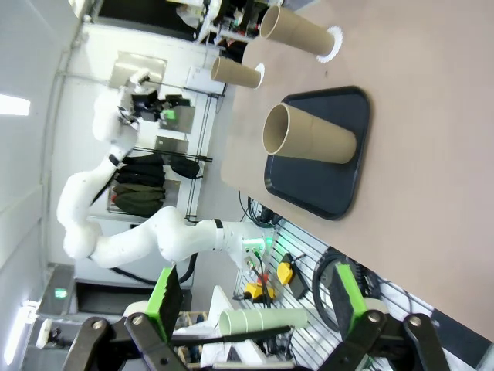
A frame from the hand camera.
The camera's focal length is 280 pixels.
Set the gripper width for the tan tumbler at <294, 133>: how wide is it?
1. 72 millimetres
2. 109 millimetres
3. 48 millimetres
1
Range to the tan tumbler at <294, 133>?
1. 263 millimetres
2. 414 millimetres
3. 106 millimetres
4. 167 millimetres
2
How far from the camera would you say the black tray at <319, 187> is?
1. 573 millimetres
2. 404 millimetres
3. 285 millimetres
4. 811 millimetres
1
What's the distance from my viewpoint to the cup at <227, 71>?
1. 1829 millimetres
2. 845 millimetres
2
